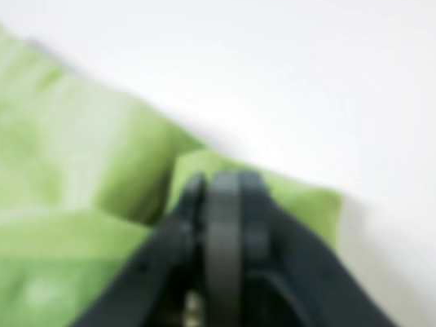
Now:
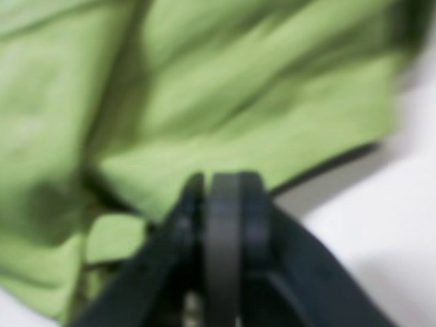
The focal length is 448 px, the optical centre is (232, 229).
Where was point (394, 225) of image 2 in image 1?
out of view
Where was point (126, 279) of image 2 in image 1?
on the gripper
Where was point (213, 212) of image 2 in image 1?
on the gripper
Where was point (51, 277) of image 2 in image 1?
out of view
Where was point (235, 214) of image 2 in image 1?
on the gripper
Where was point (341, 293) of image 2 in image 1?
on the gripper
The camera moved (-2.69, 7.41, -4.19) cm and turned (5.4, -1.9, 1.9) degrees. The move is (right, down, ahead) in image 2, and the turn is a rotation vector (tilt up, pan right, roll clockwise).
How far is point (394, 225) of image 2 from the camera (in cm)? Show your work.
Match in image 1: out of view, so can't triangulate
Depth by eye ≈ 16.4 cm
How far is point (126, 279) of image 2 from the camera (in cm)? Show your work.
Match in image 1: it moves with the camera, so can't triangulate
Depth by eye ≈ 8.2 cm
